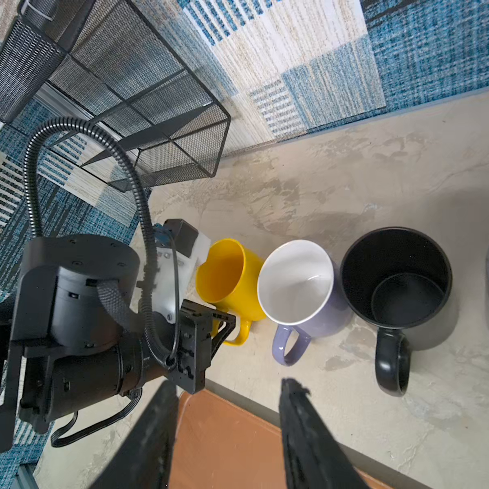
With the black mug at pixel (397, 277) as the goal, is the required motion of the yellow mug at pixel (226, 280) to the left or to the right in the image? Right
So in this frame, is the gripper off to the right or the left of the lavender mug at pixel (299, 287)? Left
